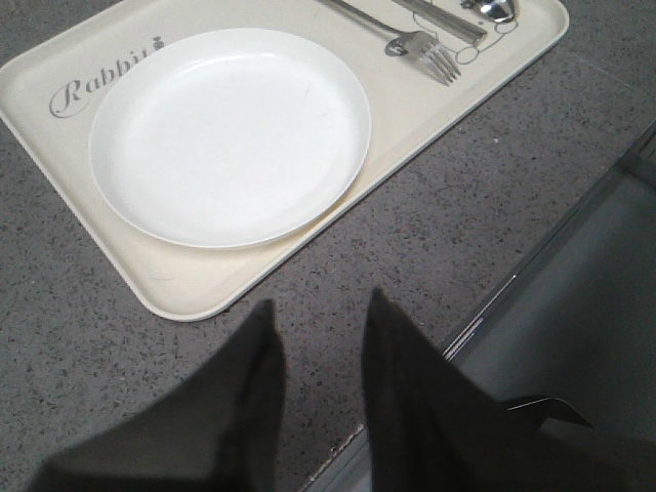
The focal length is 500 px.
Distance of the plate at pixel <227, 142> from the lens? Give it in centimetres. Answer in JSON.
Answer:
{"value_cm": 34.8}
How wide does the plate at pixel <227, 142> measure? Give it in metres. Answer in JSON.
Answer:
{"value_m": 0.183}
